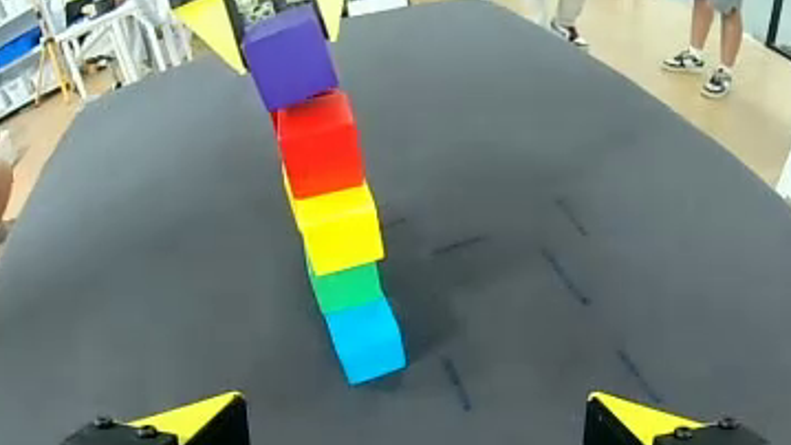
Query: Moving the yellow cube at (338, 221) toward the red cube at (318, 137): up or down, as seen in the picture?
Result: Up.
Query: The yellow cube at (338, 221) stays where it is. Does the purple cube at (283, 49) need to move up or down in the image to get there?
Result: Down.
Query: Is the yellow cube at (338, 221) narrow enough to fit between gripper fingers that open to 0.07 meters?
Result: Yep.
